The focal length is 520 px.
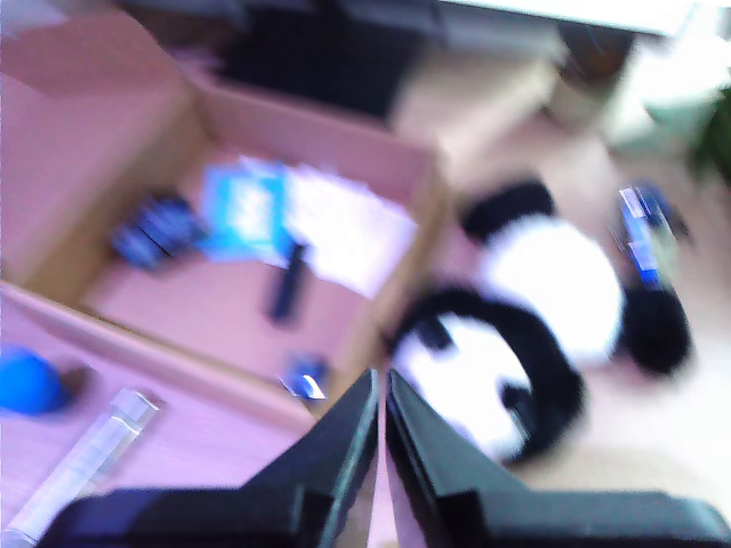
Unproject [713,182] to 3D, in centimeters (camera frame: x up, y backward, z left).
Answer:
(7.5, -42.3, -27.6)

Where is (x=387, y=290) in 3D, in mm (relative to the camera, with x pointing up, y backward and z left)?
(-10, -306, -9)

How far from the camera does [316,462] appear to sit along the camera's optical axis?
0.282 feet

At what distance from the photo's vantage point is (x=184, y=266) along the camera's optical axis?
378 millimetres

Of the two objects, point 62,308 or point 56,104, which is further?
point 56,104

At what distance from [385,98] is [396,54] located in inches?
2.72

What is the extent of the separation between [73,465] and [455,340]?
0.727ft

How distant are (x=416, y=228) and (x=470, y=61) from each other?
267mm

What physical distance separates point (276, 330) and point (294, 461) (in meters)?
0.27

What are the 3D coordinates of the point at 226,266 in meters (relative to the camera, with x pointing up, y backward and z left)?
(0.005, -0.378, 0.106)

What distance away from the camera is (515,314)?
292 millimetres

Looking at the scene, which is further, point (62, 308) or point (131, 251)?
point (131, 251)

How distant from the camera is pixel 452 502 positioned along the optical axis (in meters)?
0.07

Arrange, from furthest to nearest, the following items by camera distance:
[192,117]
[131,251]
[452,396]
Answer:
[192,117]
[131,251]
[452,396]

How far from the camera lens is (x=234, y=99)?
398mm

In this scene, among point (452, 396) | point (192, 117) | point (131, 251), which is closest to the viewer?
point (452, 396)

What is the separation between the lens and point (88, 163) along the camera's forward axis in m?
0.36

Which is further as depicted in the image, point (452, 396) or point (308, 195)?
point (308, 195)

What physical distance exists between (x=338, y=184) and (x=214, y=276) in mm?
125

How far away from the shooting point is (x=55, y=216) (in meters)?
0.32

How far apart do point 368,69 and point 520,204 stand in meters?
0.23

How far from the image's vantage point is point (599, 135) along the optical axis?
0.45 meters

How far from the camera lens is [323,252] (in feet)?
1.26
